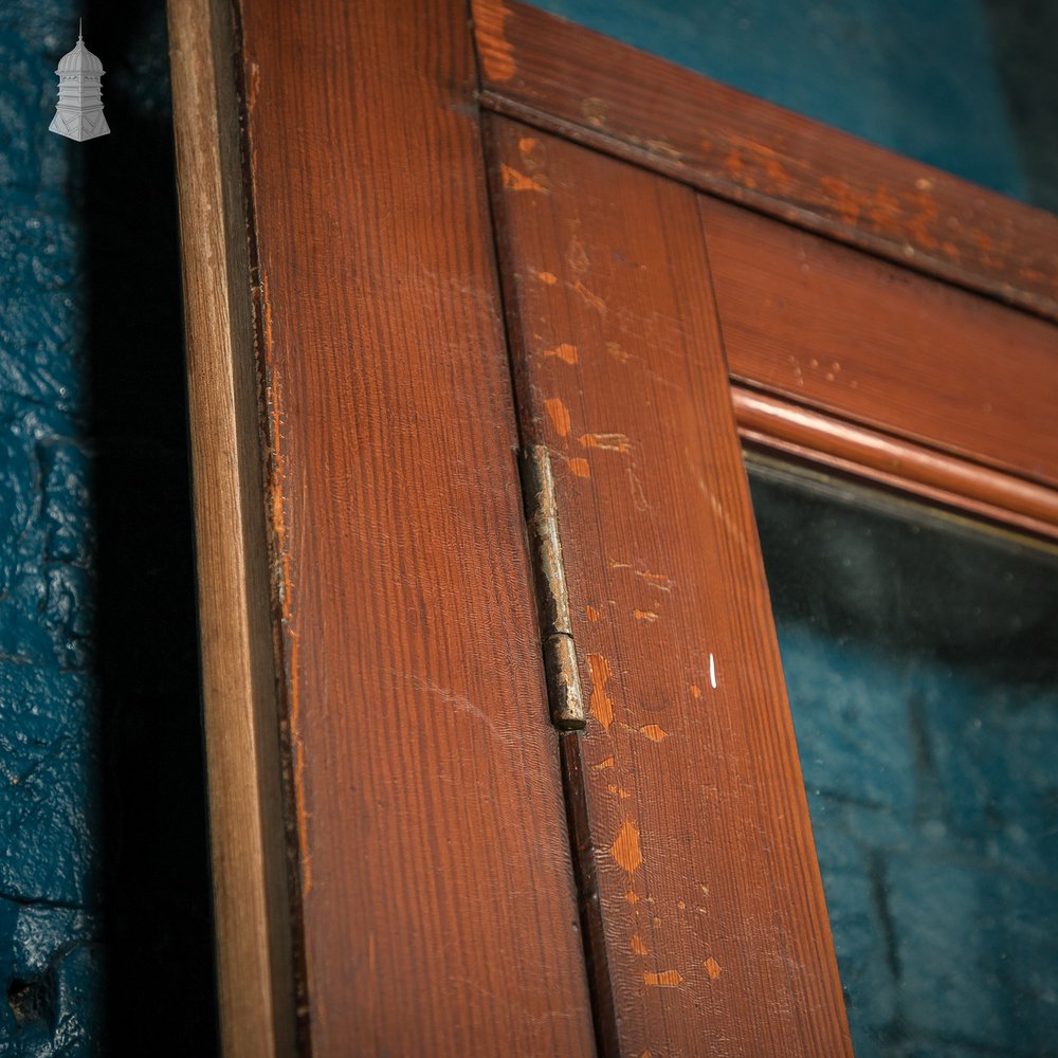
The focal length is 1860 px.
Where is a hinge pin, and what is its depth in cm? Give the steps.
Location: (550, 590)
Endpoints: (533, 444), (569, 730)
Span in the image = √((569 − 533)² + (730 − 444)²) = 288 px
True span ≈ 9.3 cm
Distance = focal length × true span / span in the image = 1860 × 9.3 / 288 = 60.1 cm
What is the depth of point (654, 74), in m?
0.761
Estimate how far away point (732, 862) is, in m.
0.593
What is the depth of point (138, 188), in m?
0.794
